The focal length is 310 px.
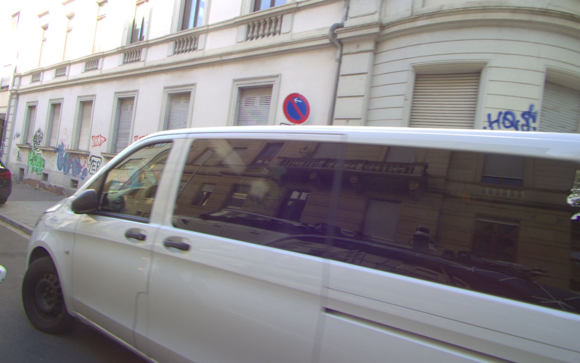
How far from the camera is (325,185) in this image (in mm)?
1439

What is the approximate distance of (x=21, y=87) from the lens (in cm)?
1585

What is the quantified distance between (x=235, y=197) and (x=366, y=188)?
706mm

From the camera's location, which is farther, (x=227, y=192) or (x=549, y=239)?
(x=227, y=192)

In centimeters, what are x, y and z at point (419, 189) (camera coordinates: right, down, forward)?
(53, 3, 125)

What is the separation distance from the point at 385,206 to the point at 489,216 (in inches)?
15.0

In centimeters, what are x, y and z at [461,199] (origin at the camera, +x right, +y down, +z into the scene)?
(64, 6, 115)

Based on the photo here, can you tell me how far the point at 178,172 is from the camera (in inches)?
81.3

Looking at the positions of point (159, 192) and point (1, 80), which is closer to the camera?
point (159, 192)

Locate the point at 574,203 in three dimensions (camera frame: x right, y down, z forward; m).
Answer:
(0.94, 0.07, 1.01)

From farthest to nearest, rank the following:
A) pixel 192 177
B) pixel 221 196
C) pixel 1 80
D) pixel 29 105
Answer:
pixel 1 80, pixel 29 105, pixel 192 177, pixel 221 196

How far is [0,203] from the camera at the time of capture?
869 cm

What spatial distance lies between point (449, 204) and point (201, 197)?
54.1 inches

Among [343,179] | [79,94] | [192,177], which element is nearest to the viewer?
[343,179]

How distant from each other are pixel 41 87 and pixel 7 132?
4303mm

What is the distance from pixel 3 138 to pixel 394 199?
21710mm

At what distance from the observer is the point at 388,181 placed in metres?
1.30

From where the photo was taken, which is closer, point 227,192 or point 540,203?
point 540,203

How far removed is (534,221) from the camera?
1.03 m

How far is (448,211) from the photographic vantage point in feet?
3.83

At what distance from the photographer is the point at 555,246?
105cm

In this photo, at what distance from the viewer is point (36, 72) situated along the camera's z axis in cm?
1472

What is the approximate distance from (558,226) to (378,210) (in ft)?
2.05
